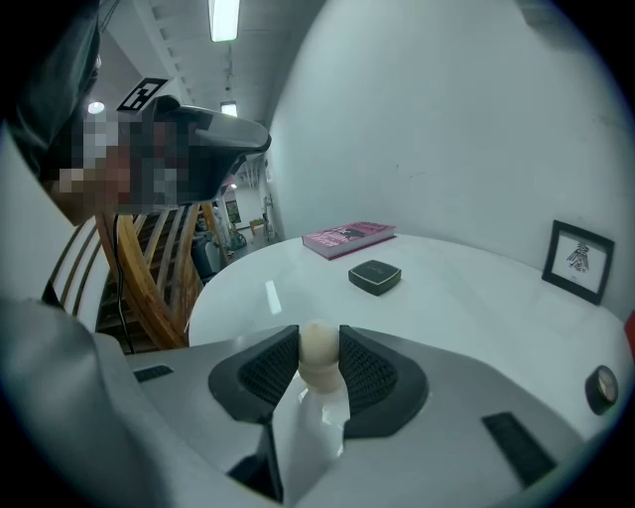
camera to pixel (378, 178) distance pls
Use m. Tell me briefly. About 0.519 m from the camera.
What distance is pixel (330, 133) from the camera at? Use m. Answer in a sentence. It's roughly 0.696 m from the lens.
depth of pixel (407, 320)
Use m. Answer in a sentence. Its depth is about 0.152 m.
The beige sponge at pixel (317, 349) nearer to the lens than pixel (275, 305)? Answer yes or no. yes
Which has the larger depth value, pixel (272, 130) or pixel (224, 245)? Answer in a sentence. That would be pixel (224, 245).
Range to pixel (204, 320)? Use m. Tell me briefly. Around 0.193 m.
